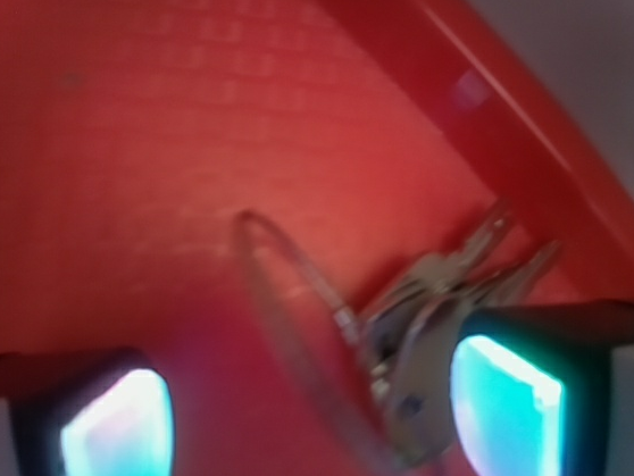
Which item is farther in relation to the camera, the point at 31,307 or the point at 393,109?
the point at 393,109

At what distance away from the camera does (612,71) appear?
77 mm

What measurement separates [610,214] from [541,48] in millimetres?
43

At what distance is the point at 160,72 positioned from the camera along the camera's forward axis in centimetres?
8.2

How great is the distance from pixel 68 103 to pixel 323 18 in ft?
0.207

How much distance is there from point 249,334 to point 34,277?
0.045 meters

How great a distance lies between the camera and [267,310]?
80 millimetres

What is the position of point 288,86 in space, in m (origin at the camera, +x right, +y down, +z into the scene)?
(-0.007, -0.036, 0.088)

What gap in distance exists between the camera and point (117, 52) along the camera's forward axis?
0.081 meters

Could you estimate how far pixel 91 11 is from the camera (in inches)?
3.18

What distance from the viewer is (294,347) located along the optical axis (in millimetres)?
80

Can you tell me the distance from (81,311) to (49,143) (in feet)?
0.119

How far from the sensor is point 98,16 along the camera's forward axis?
81 millimetres

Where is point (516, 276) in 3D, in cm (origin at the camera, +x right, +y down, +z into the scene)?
(4.6, 0.9, 8.6)

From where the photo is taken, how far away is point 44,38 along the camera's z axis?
78 mm

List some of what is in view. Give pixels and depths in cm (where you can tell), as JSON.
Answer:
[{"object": "silver keys", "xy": [450, 301], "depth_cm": 7.7}, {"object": "thin wire ring", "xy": [292, 289]}]
